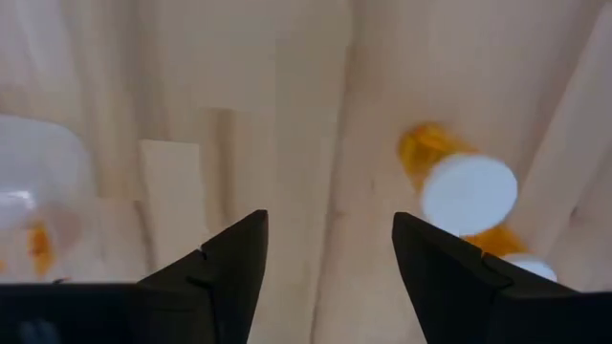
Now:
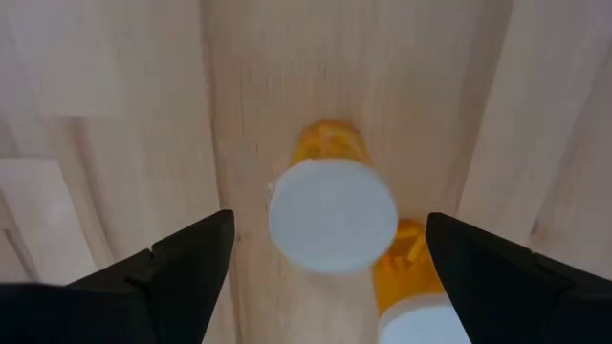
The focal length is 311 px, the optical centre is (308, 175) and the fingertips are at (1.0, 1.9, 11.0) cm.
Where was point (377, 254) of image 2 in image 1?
[498, 222]
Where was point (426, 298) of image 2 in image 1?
[517, 256]
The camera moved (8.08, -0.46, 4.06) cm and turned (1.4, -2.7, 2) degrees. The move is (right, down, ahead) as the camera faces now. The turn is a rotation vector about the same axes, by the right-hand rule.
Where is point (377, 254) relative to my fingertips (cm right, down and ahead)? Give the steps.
Match in image 1: (498, 222)
Lens distortion: small
With the camera's turn undone = (498, 222) rotated by (-1.4, 2.7, -2) degrees = (521, 224)
Disparity in x = 521 - 377 = 144 px
Pixels from centre = 521 - 308 = 213 px
Depth = (focal length * move right - pixels from centre * move ahead) / disparity = (311 * 8.08 - 213 * 4.06) / 144 = (2512.88 - 864.78) / 144 = 1648.1 / 144 = 11.4 cm
Right of the camera = (x - centre x) * depth / focal length = (377 - 308) * 11.4 / 311 = 2.5 cm
Down from the camera = (y - centre y) * depth / focal length = (254 - 175) * 11.4 / 311 = 2.9 cm
From the fingertips = (right, down, depth) - fingertips = (2.5, 2.9, 11.4) - (1.0, 1.9, 11.0) = (1.5, 1.0, 0.4) cm
Is that point where the fingertips would close? maybe
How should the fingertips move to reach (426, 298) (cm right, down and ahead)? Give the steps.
Match in image 1: (517, 256)
Lens distortion: small
With the camera's turn undone = (517, 256) rotated by (-1.4, 2.7, -2) degrees = (543, 259)
Disparity in x = 543 - 426 = 117 px
Pixels from centre = 543 - 308 = 235 px
Depth = (focal length * move right - pixels from centre * move ahead) / disparity = (311 * 8.08 - 235 * 4.06) / 117 = (2512.88 - 954.1) / 117 = 1558.78 / 117 = 13.3 cm
Right of the camera = (x - centre x) * depth / focal length = (426 - 308) * 13.3 / 311 = 5.0 cm
Down from the camera = (y - centre y) * depth / focal length = (298 - 175) * 13.3 / 311 = 5.3 cm
From the fingertips = (right, down, depth) - fingertips = (5.0, 5.3, 13.3) - (1.0, 1.9, 11.0) = (4.0, 3.4, 2.3) cm
Is that point where the fingertips would close? no
